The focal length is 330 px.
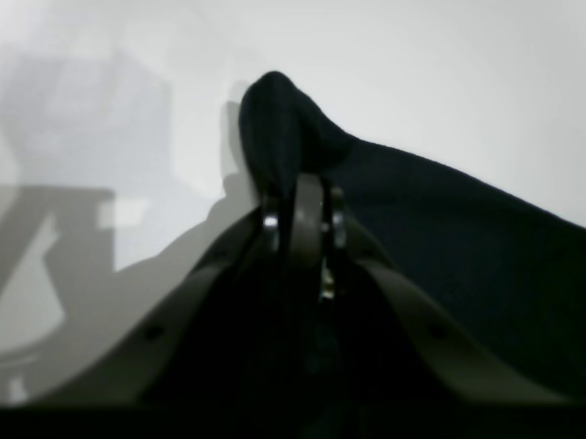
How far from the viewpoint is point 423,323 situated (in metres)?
0.064

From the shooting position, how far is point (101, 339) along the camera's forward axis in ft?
0.377

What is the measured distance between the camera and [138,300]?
11.9 cm

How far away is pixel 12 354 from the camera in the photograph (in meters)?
0.107

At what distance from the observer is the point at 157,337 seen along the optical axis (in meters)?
0.062

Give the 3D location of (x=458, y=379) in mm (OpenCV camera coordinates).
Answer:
(26, 25, 52)

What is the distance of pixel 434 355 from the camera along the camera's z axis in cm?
5.7

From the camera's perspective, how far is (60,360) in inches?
4.38

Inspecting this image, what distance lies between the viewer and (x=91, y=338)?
0.114 metres

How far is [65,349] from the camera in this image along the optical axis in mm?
112
